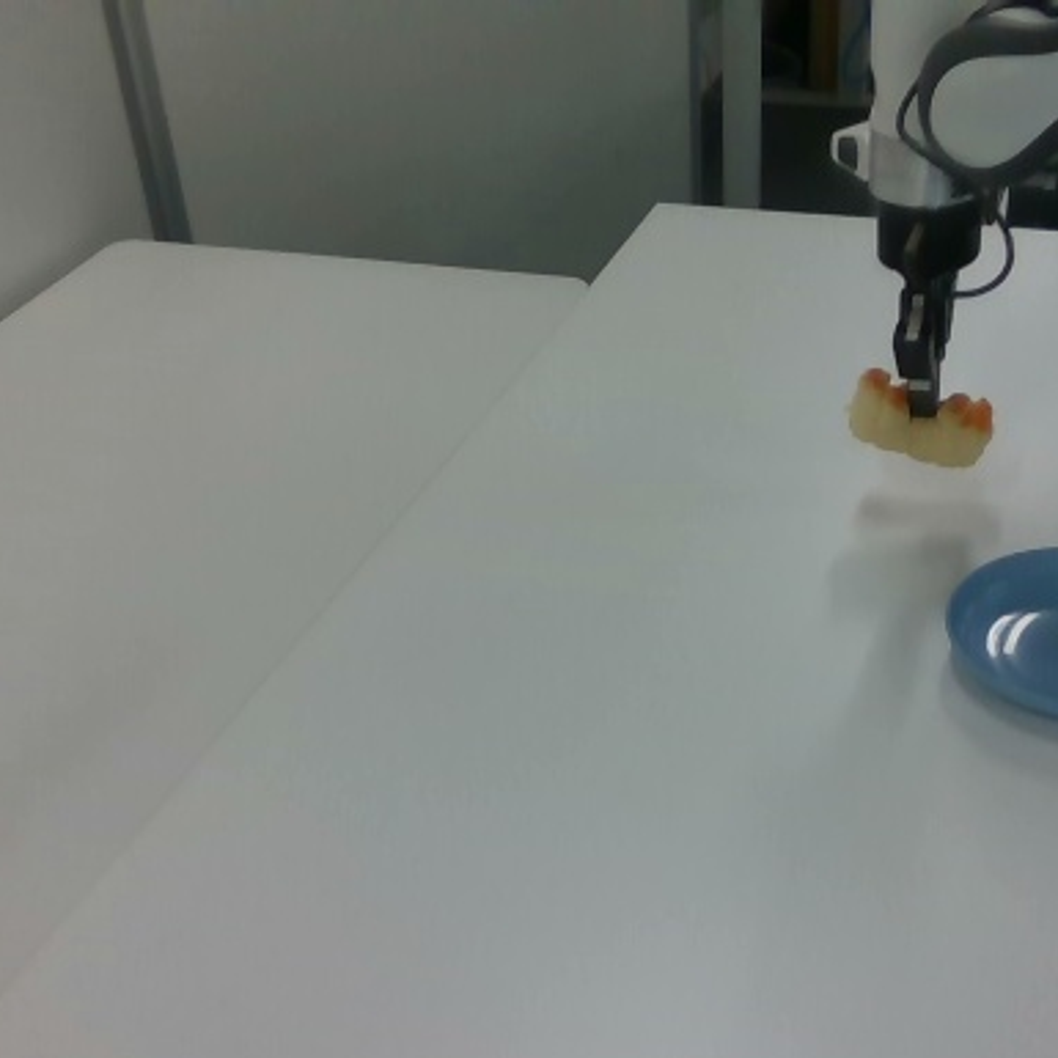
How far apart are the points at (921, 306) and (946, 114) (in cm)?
21.2
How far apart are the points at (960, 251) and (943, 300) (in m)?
0.044
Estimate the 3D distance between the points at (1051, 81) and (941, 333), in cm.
27.9
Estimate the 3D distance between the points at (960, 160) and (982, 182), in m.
0.025
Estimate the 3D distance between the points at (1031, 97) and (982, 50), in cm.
4.3
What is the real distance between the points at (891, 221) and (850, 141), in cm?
7.1
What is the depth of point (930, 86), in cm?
104.3
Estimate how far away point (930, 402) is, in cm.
130.3
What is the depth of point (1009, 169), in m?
1.039
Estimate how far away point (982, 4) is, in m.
1.096
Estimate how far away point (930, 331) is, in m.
1.250
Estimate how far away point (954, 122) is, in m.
1.032
